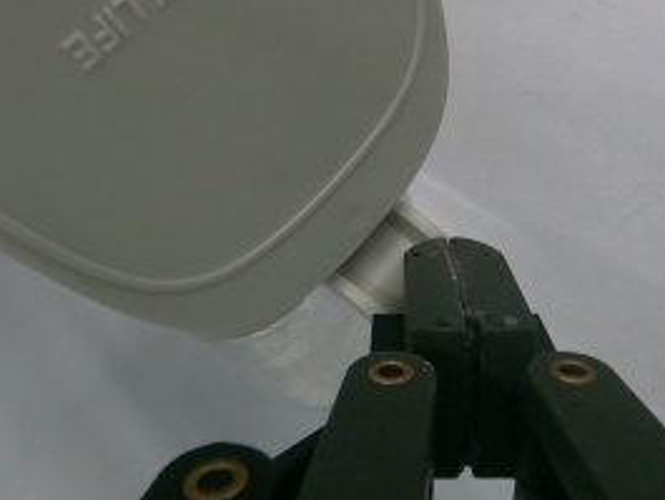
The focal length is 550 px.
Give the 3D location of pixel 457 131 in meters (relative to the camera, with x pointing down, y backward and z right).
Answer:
(-0.050, -0.228, 0.054)

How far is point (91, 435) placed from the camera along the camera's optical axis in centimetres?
21.1

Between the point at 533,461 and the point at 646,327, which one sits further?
the point at 646,327

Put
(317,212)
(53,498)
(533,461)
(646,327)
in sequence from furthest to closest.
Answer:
(53,498)
(646,327)
(317,212)
(533,461)

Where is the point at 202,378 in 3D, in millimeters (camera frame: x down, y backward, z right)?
(47, -207, -47)

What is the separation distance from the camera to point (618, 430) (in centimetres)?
5.6

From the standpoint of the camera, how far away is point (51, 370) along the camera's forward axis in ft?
0.763

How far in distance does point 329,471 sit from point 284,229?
43mm

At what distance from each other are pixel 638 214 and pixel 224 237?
0.495 feet

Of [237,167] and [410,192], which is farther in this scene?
[410,192]

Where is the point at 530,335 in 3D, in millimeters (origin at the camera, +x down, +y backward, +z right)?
(12, -75, 28)

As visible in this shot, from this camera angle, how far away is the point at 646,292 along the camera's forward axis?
0.552 feet

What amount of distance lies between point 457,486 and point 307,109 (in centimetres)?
12.7

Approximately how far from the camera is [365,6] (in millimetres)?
80

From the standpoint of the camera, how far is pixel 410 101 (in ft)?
0.279

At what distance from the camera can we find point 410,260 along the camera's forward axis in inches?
3.77

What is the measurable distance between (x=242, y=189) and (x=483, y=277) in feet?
0.145

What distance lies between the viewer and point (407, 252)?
9.9 centimetres

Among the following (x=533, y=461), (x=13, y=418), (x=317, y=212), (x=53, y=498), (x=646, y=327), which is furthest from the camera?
(x=13, y=418)

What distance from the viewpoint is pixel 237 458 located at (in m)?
0.060

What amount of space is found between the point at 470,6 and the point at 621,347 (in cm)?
18.7

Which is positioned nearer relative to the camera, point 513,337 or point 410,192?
point 513,337

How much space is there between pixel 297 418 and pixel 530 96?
0.528ft
